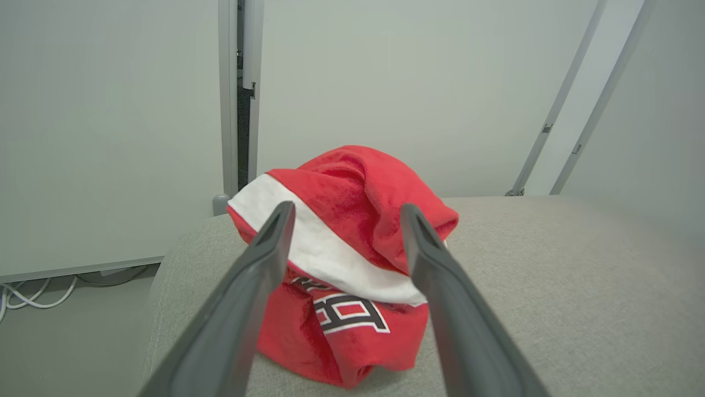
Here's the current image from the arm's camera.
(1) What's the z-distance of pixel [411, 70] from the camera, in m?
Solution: 0.690 meters, roughly.
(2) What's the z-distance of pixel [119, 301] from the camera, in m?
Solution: 0.627 meters, roughly.
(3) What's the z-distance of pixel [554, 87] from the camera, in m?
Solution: 0.954 meters, roughly.
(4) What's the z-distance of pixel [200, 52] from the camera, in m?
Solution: 0.496 meters, roughly.
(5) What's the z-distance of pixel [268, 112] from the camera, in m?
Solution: 0.601 meters, roughly.
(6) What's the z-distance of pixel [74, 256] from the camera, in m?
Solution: 0.564 meters, roughly.
